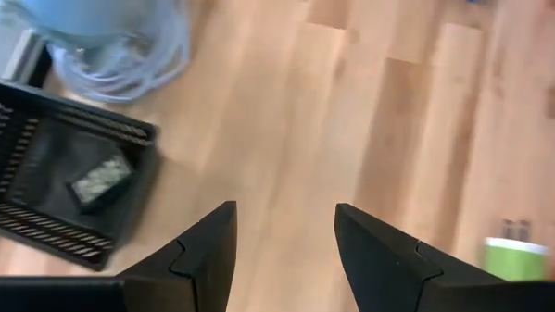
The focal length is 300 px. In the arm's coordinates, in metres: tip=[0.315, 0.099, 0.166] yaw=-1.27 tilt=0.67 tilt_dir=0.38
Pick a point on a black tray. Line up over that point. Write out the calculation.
Black tray: at (39, 135)
Where the gripper would land: (284, 248)
Gap right in the image ≈ -0.231 m
Gap up in the image ≈ 0.104 m
Image right, in the arm's axes = (cos(yaw), sin(yaw)) = (cos(-1.27), sin(-1.27)) = (0.296, -0.955)
Image up, in the arm's axes = (-sin(yaw), cos(yaw)) = (0.955, 0.296)
Move = gap right · image right + gap up · image up = -0.231 · (0.296, -0.955) + 0.104 · (0.955, 0.296) = (0.031, 0.251) m
Target = tip + move = (0.315, 0.099) + (0.031, 0.251) = (0.346, 0.350) m
Distance to move = √(0.031² + 0.251²) = 0.253 m
Lined up already (within 0.02 m)? 0.253 ≥ 0.02, so no
